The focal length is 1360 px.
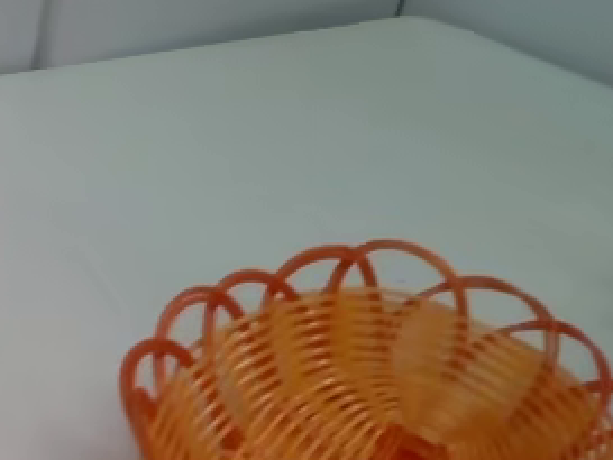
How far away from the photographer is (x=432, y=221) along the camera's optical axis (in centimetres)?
60.6

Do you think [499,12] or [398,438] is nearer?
[398,438]

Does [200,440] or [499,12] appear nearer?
[200,440]

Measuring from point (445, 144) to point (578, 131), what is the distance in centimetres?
12.2

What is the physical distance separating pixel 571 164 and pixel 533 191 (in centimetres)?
6.8

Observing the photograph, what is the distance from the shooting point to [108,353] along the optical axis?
0.433 m

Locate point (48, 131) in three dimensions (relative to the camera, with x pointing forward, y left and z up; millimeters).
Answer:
(590, 111, 43)

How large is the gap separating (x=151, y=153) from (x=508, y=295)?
0.167 meters

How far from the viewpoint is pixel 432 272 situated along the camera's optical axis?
1.809 feet

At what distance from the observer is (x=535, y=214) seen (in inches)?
25.55

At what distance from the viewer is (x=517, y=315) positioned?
53.6 cm

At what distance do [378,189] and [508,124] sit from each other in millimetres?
179

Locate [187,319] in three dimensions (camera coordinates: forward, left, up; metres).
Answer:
(0.460, 0.040, -0.030)

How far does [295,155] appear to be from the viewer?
2.094 ft

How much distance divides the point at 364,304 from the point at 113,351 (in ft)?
0.269

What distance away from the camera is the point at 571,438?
1.263 ft

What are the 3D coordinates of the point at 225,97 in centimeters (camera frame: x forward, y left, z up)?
(69.3, 4.1, 6.7)

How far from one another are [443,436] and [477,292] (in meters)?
0.144

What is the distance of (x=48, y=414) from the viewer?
39.4 cm

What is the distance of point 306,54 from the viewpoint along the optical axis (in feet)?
2.645
